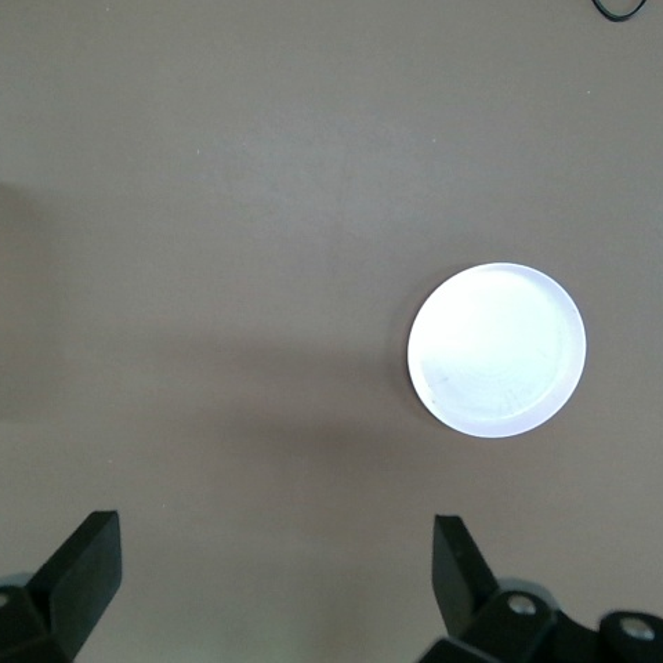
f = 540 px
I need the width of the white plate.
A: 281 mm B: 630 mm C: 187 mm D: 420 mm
C

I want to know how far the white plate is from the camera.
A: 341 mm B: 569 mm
B

